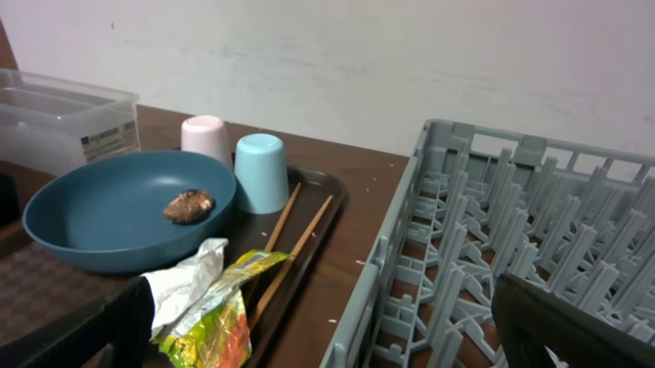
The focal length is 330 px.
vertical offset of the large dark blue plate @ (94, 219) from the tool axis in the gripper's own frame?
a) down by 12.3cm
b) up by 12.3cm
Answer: a
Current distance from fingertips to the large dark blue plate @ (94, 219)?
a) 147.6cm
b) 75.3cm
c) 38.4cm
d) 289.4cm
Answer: c
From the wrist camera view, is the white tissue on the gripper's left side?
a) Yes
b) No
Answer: a
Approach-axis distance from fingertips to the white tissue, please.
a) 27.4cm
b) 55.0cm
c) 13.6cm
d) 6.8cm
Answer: c
